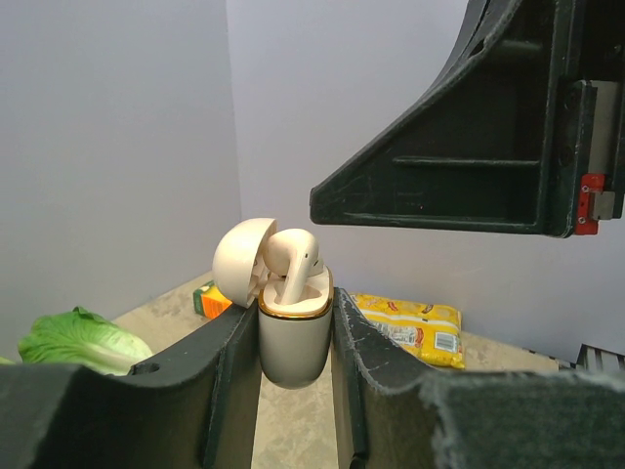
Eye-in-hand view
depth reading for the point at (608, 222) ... 21.5 inches
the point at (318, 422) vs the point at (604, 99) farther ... the point at (318, 422)
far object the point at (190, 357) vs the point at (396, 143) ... the point at (396, 143)
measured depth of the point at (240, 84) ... 32.1 inches
